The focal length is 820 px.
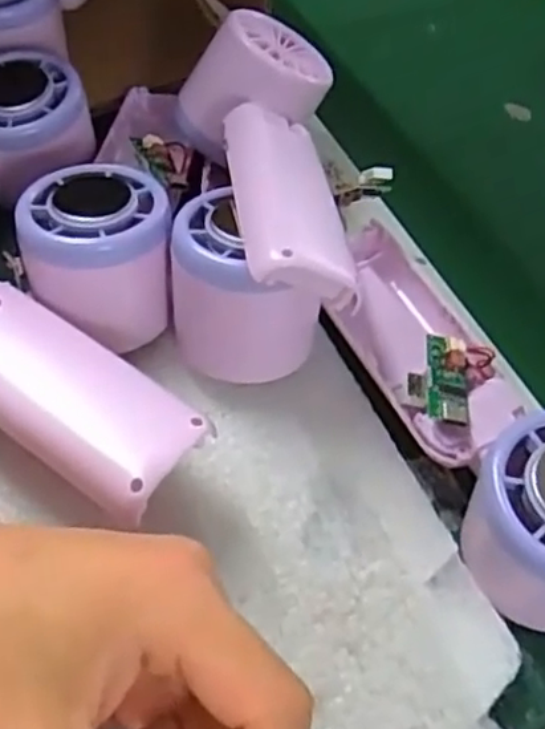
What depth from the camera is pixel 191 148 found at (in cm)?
36.1

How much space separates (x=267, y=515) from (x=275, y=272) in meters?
0.088

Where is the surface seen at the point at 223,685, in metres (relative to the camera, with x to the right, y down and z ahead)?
(-0.011, 0.070, 0.191)

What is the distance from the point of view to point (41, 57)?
356 millimetres

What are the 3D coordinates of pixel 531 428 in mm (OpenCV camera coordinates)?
(83, 20, 268)

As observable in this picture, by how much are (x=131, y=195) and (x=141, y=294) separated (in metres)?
0.036

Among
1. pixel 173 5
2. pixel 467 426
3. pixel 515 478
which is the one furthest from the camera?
pixel 173 5

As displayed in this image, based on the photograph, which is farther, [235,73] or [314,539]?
[235,73]

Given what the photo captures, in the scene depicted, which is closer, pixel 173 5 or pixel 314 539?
pixel 314 539

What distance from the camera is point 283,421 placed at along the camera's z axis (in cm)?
31.4

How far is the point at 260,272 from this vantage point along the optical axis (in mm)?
264

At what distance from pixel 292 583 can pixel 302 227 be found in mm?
120

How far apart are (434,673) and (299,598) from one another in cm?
4.7

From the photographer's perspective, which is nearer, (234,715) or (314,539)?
(234,715)

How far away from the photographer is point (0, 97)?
341 mm

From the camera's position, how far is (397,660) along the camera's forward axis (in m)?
0.271

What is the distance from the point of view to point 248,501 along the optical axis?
0.975 feet

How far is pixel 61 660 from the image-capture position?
0.644 ft

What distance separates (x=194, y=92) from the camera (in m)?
0.353

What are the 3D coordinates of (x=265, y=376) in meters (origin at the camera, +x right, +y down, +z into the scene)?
(-0.003, 0.004, 0.309)

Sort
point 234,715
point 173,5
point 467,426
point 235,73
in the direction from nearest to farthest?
point 234,715 → point 467,426 → point 235,73 → point 173,5

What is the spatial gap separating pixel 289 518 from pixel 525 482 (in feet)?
0.270

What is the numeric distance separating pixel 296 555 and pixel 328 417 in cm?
5.4
